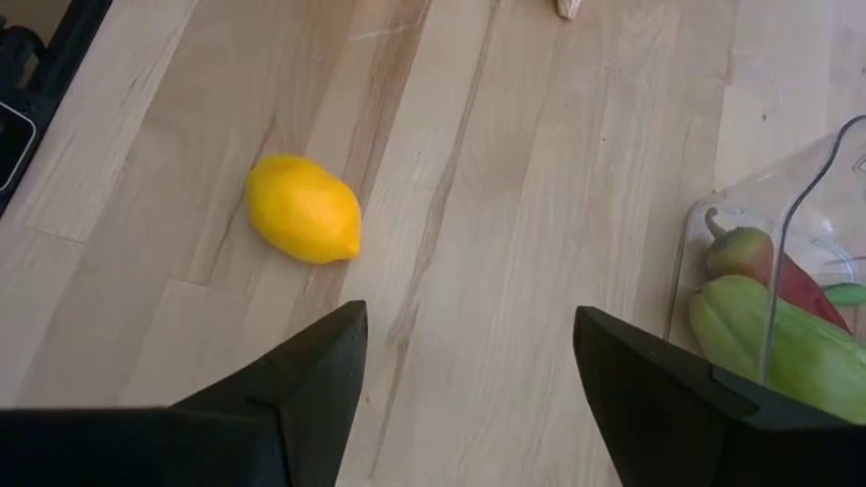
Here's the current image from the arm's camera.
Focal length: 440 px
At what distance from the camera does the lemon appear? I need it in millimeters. 219
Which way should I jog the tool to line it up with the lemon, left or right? left
